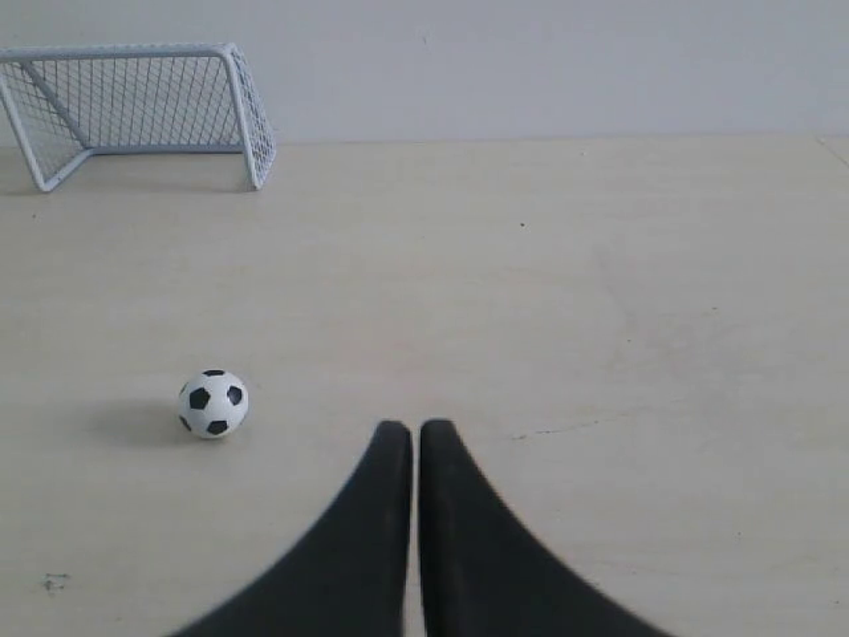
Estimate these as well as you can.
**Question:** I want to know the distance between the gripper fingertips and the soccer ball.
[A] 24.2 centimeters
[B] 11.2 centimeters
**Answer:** [A]

